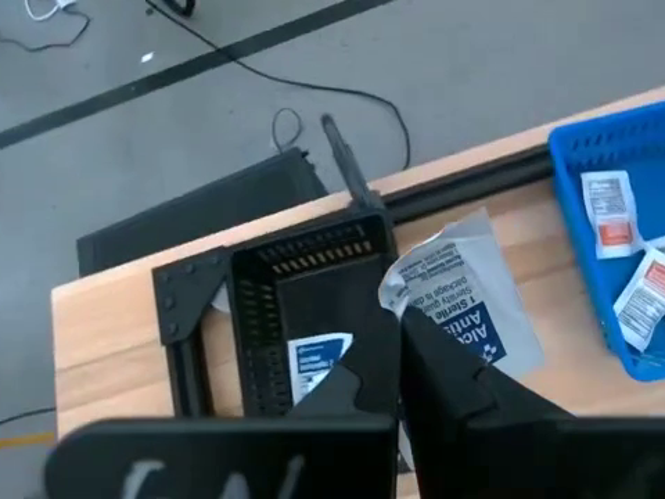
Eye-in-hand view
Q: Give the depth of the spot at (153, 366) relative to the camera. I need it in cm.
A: 35.0 centimetres
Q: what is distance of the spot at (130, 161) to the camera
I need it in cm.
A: 148.3 centimetres
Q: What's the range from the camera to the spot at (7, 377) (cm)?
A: 137.8 centimetres
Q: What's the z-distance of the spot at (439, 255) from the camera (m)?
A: 0.115 metres
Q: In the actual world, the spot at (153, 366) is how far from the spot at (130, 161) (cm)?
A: 129.7 centimetres
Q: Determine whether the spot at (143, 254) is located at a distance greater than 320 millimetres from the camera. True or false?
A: True
